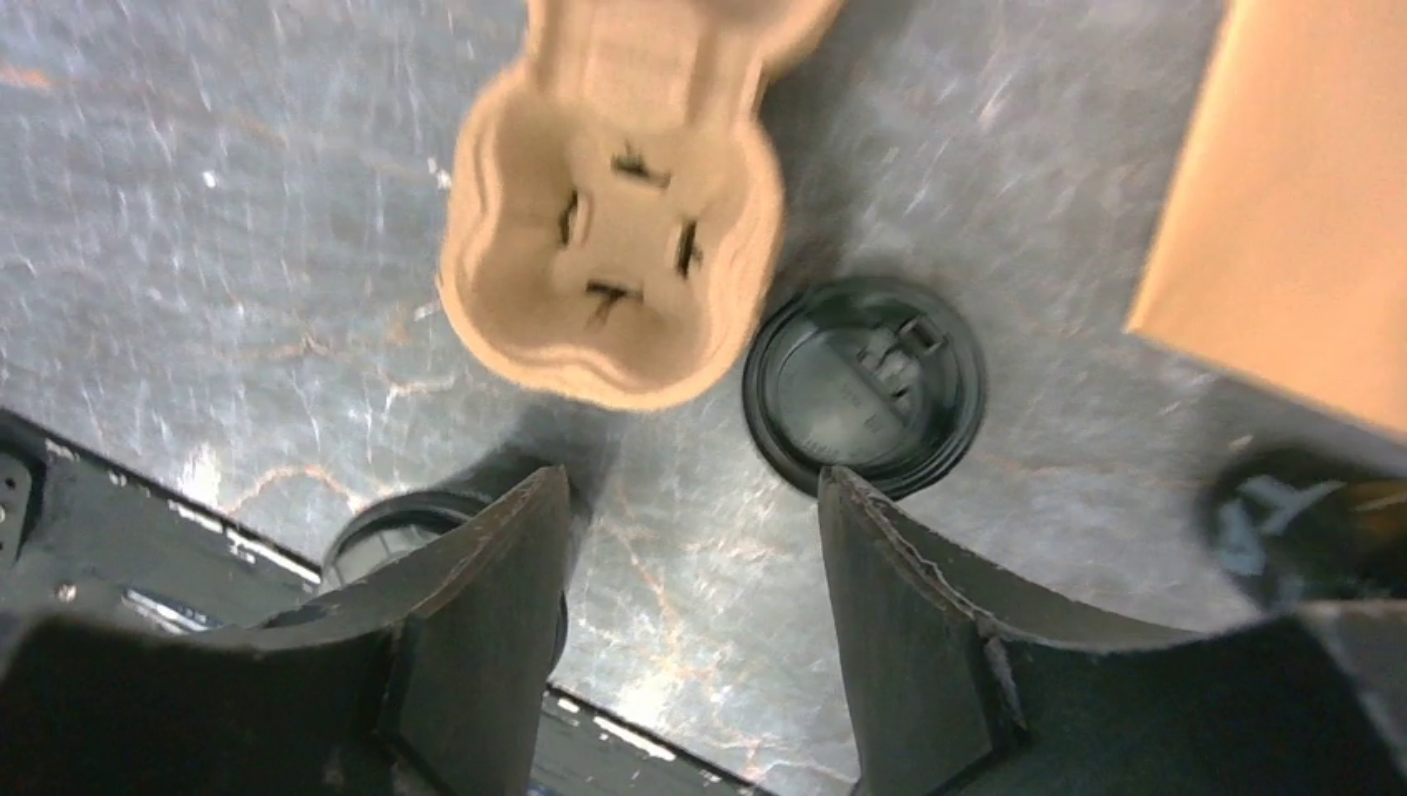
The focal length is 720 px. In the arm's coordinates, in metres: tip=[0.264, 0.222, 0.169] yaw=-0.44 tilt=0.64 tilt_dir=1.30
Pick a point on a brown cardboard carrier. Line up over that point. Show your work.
Brown cardboard carrier: pixel (613, 236)
Where the gripper would land: (728, 381)
Gap right in the picture ≈ -0.047 m
Gap up in the picture ≈ 0.045 m
Picture right, in the arm's axes = (cos(yaw), sin(yaw)) = (cos(-0.44), sin(-0.44)) = (0.905, -0.426)
Picture up, in the arm's axes = (-sin(yaw), cos(yaw)) = (0.426, 0.905)
Move = gap right × picture right + gap up × picture up = -0.047 × (0.905, -0.426) + 0.045 × (0.426, 0.905) = (-0.023, 0.061) m
Target = tip + move = (0.264, 0.222) + (-0.023, 0.061) = (0.241, 0.283) m
Distance to move = √((-0.023)² + 0.061²) = 0.065 m
Already lined up (within 0.02 m)? 0.065 ≥ 0.02, so no
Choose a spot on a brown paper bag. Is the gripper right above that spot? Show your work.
Brown paper bag: pixel (1281, 158)
Where the gripper would land: (728, 381)
Gap right in the picture ≈ 0.197 m
Gap up in the picture ≈ 0.074 m
Picture right, in the arm's axes = (cos(yaw), sin(yaw)) = (cos(-0.44), sin(-0.44)) = (0.905, -0.426)
Picture up, in the arm's axes = (-sin(yaw), cos(yaw)) = (0.426, 0.905)
Move = gap right × picture right + gap up × picture up = 0.197 × (0.905, -0.426) + 0.074 × (0.426, 0.905) = (0.210, -0.017) m
Target = tip + move = (0.264, 0.222) + (0.210, -0.017) = (0.474, 0.205) m
Distance to move = √(0.210² + (-0.017)²) = 0.211 m
Lined up (within 0.02 m)? 0.211 ≥ 0.02, so no
